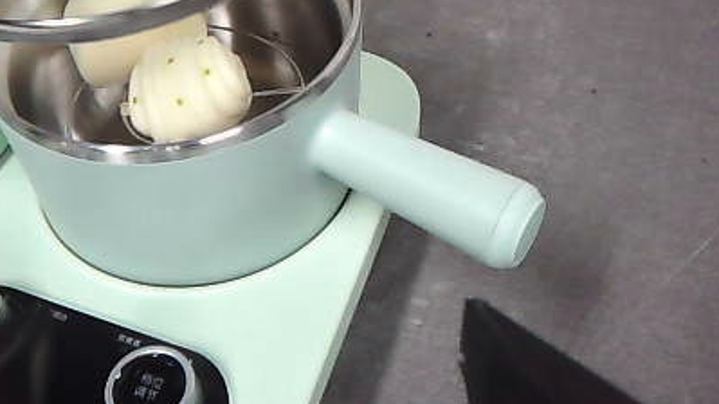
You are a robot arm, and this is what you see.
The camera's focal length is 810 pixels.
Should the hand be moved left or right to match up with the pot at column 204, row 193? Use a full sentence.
The pot at column 204, row 193 is positioned to the gripper's left.

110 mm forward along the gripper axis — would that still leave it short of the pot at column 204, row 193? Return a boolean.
true

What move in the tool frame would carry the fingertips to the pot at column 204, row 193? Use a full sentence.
It's 18 mm to the left, 57 mm down and 167 mm forward.

